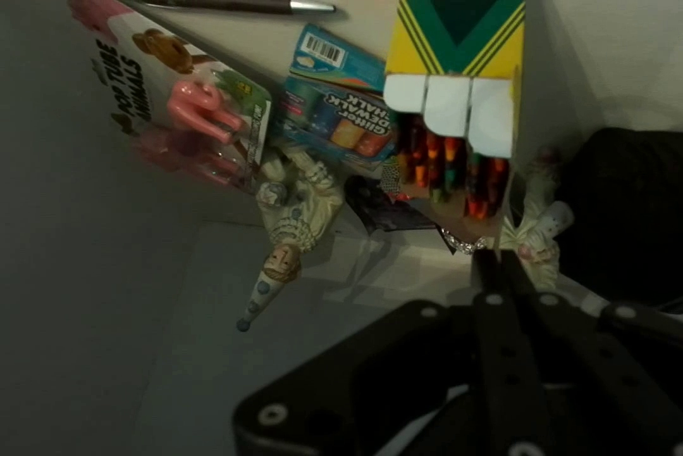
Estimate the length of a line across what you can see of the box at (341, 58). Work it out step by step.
Real span ~ 2.6 cm
Opposite edges: (334, 84), (347, 42)
Apparent span = sqrt((347 - 334)**2 + (84 - 42)**2) = 44 px
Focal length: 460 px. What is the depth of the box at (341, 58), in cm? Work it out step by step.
Distance = focal length * real span / apparent span = 460 * 2.6 / 44 = 27.2 cm
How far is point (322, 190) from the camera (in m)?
0.40
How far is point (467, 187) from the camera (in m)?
0.21
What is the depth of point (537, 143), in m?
0.36
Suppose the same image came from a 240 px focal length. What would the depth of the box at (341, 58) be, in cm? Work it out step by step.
Distance = focal length * real span / apparent span = 240 * 2.6 / 44 = 14.2 cm
